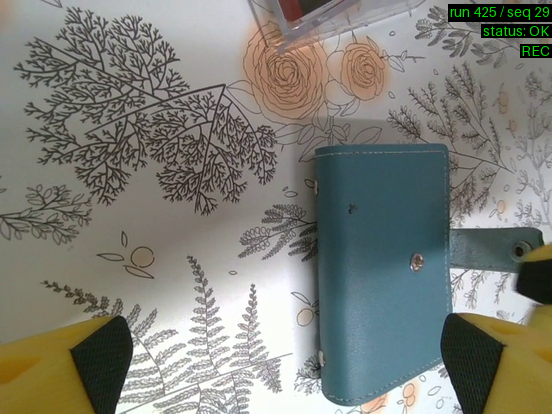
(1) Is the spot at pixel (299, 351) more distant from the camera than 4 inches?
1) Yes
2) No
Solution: 1) Yes
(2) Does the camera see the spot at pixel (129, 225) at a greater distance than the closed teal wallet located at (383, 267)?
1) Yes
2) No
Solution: 2) No
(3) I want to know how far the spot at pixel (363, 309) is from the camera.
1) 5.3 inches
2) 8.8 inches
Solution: 1) 5.3 inches
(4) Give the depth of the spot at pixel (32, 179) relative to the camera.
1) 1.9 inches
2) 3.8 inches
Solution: 2) 3.8 inches
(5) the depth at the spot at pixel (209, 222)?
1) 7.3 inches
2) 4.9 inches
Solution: 2) 4.9 inches
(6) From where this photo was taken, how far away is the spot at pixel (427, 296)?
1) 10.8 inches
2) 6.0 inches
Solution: 2) 6.0 inches
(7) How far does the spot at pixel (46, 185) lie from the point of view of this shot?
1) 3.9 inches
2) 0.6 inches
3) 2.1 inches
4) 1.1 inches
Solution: 1) 3.9 inches
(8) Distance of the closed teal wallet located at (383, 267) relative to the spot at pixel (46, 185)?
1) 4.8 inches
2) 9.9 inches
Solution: 1) 4.8 inches
